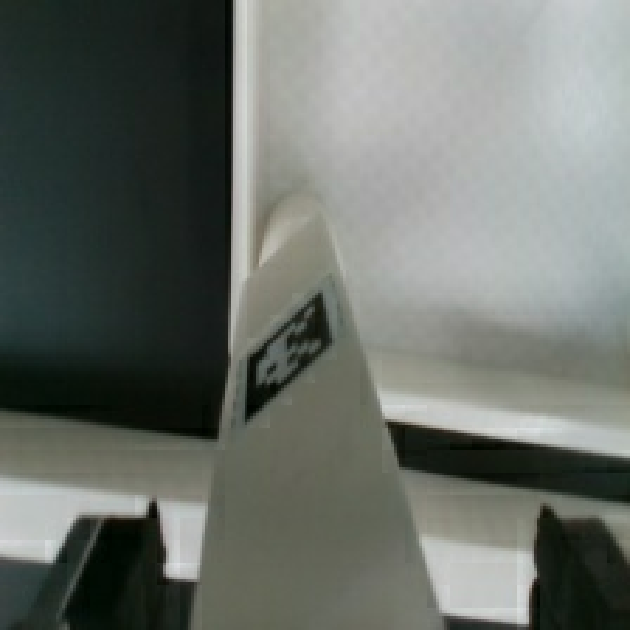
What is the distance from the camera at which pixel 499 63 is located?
0.175 metres

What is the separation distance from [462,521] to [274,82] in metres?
0.128

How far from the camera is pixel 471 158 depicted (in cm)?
18.2

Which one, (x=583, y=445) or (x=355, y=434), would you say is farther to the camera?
(x=583, y=445)

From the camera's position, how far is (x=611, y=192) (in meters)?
0.187

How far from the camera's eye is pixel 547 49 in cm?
17.5

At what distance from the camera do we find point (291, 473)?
0.069m

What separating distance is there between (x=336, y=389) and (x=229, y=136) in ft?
0.382

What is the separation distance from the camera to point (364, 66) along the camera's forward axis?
0.173 metres

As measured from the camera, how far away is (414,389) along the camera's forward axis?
185 millimetres

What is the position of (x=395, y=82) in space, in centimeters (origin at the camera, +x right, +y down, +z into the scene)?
(3.0, -5.0, 17.5)

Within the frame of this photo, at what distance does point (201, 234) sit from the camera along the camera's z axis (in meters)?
0.184

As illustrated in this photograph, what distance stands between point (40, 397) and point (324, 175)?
0.441 ft

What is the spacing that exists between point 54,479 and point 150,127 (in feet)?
0.279

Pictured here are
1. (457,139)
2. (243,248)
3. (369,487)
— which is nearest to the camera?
(369,487)

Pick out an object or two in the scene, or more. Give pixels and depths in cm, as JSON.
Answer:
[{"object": "black table", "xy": [113, 198], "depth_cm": 17.9}]

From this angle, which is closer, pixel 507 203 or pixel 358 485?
pixel 358 485

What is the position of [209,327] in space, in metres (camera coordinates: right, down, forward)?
(-0.047, 0.004, 0.191)
